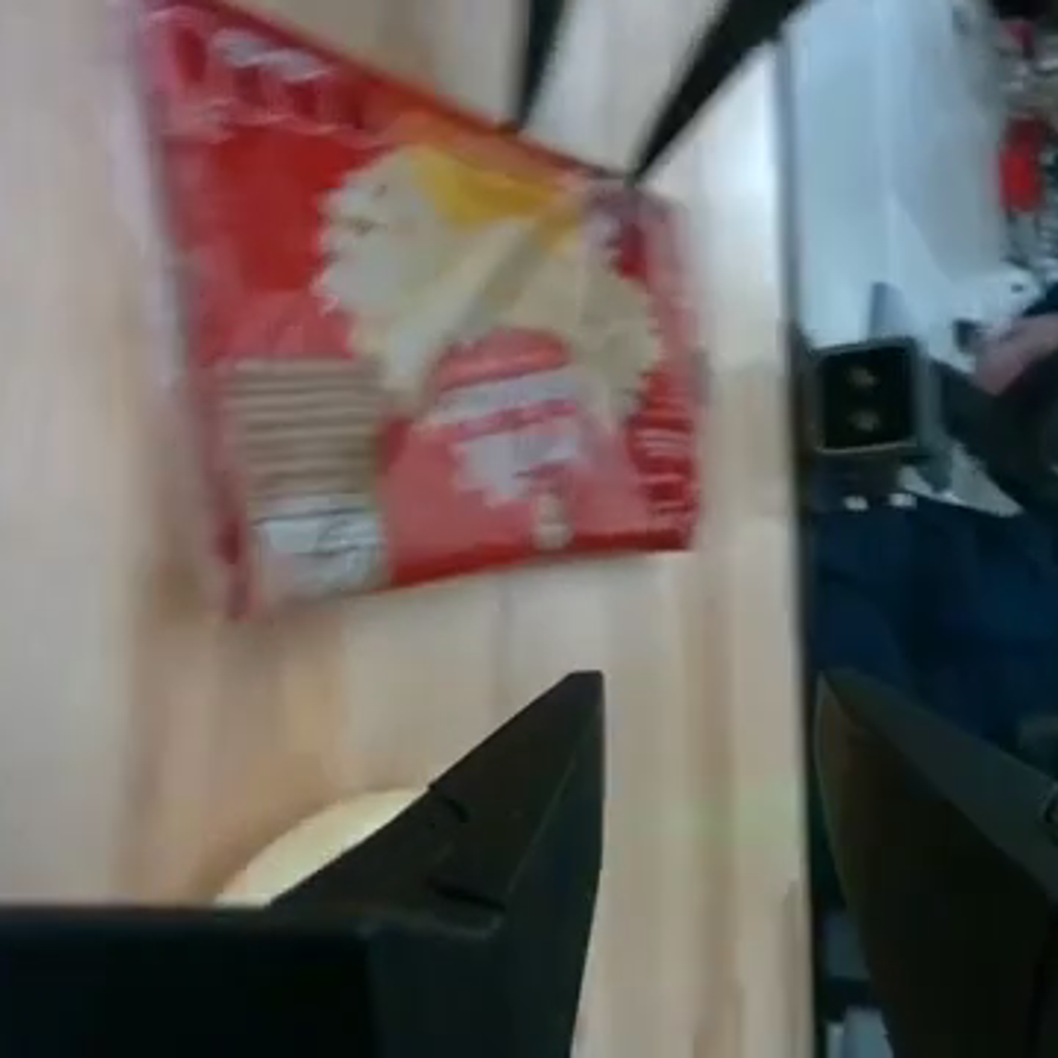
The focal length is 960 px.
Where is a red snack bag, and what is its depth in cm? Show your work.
Pixel: (436, 371)
Edges: (395, 80), (469, 571)
Size in the image = √((469 − 395)² + (571 − 80)²) = 497 px
Actual size ≈ 9.5 cm
Distance = focal length × actual size / size in the image = 960 × 9.5 / 497 = 18.4 cm
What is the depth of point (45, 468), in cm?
13.4
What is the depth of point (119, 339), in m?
0.14
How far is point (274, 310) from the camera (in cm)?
15.0
